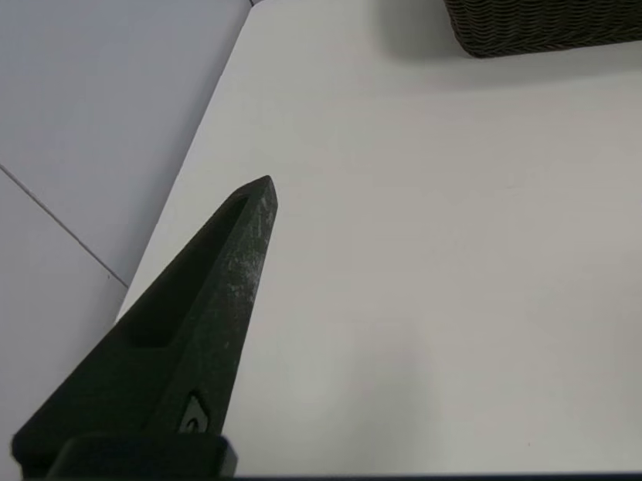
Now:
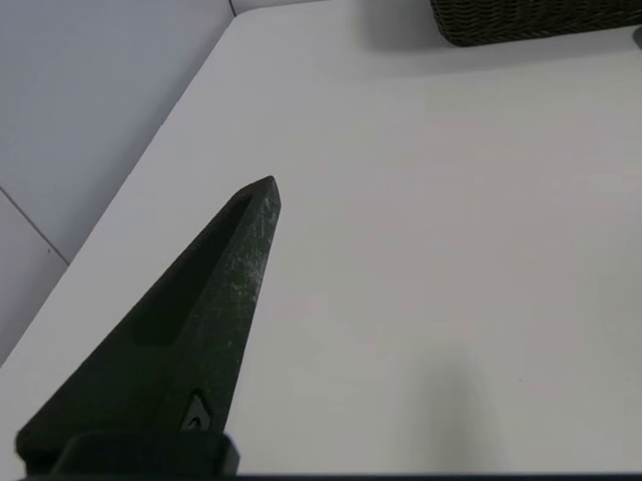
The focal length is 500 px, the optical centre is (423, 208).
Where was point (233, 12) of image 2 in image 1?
[250, 1]
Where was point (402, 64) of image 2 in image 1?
[420, 76]
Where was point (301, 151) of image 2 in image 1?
[327, 175]
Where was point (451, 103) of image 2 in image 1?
[467, 127]
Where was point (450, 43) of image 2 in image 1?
[467, 54]
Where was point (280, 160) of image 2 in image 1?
[308, 184]
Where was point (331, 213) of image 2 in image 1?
[358, 246]
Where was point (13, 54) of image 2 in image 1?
[67, 102]
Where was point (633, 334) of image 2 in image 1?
[618, 382]
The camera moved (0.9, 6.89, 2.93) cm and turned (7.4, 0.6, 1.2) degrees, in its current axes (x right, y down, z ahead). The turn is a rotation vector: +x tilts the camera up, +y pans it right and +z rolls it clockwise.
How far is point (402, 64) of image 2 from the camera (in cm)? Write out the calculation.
In image 1: (420, 76)
Lens distortion: small
Corrected for the turn = (420, 76) rotated by (-7.4, -0.6, -1.2) degrees = (413, 143)
Shift in y = 143 − 64 = 79 px
Pixels from centre = 143 − 208 = -65 px
Depth = (focal length × move down − pixels from centre × move ahead) / shift = (500 × 6.89 − (-65) × 2.93) / 79 = (3445 − (-190.45)) / 79 = 3635.45 / 79 = 46.0 cm
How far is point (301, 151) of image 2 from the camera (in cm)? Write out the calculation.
In image 1: (327, 175)
Lens distortion: small
Corrected for the turn = (327, 175) rotated by (-7.4, -0.6, -1.2) degrees = (322, 242)
Shift in y = 242 − 151 = 91 px
Pixels from centre = 242 − 208 = 34 px
Depth = (focal length × move down − pixels from centre × move ahead) / shift = (500 × 6.89 − 34 × 2.93) / 91 = (3445 − 99.62) / 91 = 3345.38 / 91 = 36.8 cm
